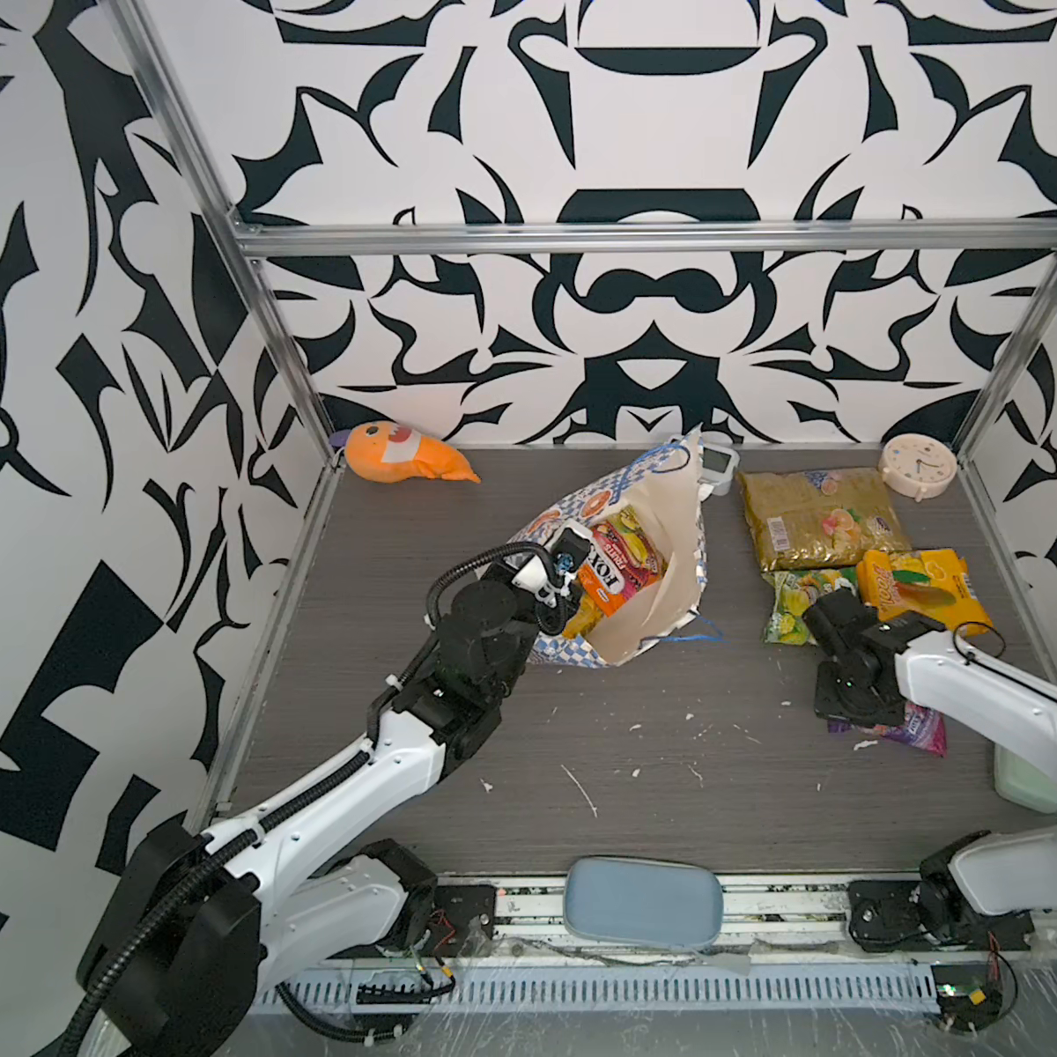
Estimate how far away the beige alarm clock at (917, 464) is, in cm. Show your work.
Edges: (891, 438), (943, 490)
Physical span ≈ 13.1 cm
Span in pixels = √((943 − 891)² + (490 − 438)²) = 74 px
Focal length ≈ 670 px
Depth = focal length × physical span ÷ span in pixels = 670 × 13.1 ÷ 74 = 118.6 cm
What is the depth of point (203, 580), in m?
0.916
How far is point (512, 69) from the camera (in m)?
0.804
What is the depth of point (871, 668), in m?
0.648
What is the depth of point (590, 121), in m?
0.853
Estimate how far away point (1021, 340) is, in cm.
108.2
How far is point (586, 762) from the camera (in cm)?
87.6
